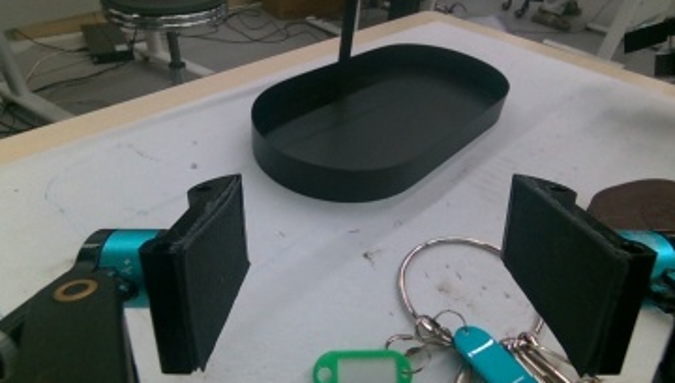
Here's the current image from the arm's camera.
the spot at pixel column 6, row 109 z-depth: 148.5 centimeters
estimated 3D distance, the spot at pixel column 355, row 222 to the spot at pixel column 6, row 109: 174.1 centimeters
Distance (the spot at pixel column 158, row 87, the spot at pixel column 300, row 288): 174.4 centimeters
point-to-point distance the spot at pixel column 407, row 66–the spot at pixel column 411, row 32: 15.6 centimeters
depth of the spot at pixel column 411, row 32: 61.3 centimeters
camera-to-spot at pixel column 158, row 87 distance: 173.6 centimeters
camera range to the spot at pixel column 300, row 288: 23.8 centimeters
